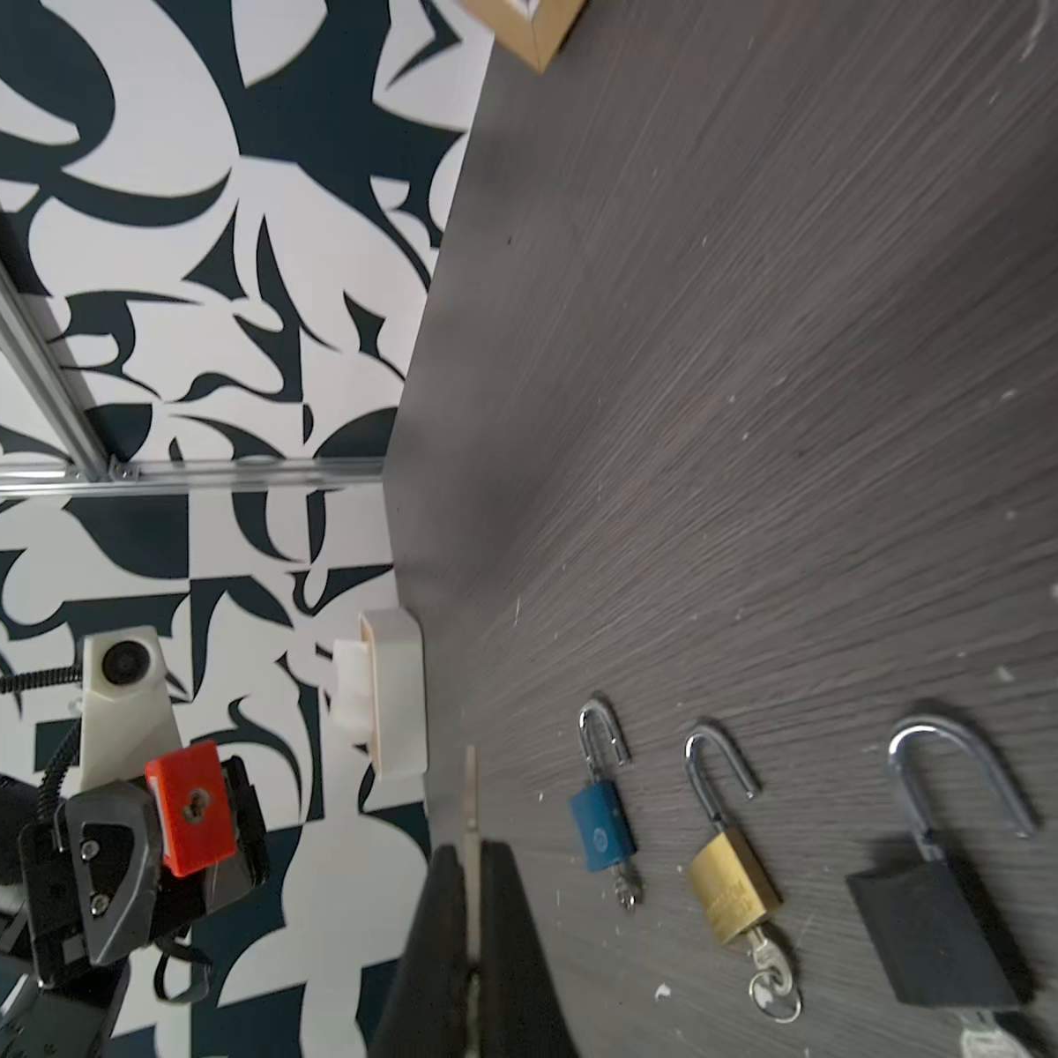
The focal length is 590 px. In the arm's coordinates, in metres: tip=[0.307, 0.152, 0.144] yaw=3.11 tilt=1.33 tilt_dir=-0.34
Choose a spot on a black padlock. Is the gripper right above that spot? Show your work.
Black padlock: pixel (953, 960)
Where the gripper would land: (1051, 757)
Offset right in the picture ≈ -0.006 m
Offset up in the picture ≈ -0.051 m
Picture right, in the arm's axes = (cos(yaw), sin(yaw)) = (cos(3.11), sin(3.11)) = (-1.000, 0.032)
Picture up, in the arm's axes = (-sin(yaw), cos(yaw)) = (-0.032, -1.000)
Move = offset right × picture right + offset up × picture up = -0.006 × (-1.000, 0.032) + (-0.051) × (-0.032, -1.000) = (0.008, 0.051) m
Target = tip + move = (0.307, 0.152) + (0.008, 0.051) = (0.315, 0.203) m
Length of the move = √(0.008² + 0.051²) = 0.052 m
Lined up (within 0.02 m)? 0.052 ≥ 0.02, so no
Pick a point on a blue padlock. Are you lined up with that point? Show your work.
Blue padlock: pixel (600, 821)
Where the gripper would land: (1051, 757)
Offset right in the picture ≈ -0.161 m
Offset up in the picture ≈ -0.115 m
Picture right, in the arm's axes = (cos(yaw), sin(yaw)) = (cos(3.11), sin(3.11)) = (-1.000, 0.032)
Picture up, in the arm's axes = (-sin(yaw), cos(yaw)) = (-0.032, -1.000)
Move = offset right × picture right + offset up × picture up = -0.161 × (-1.000, 0.032) + (-0.115) × (-0.032, -1.000) = (0.165, 0.110) m
Target = tip + move = (0.307, 0.152) + (0.165, 0.110) = (0.472, 0.262) m
Length of the move = √(0.165² + 0.110²) = 0.198 m
Lined up (within 0.02 m)? 0.198 ≥ 0.02, so no
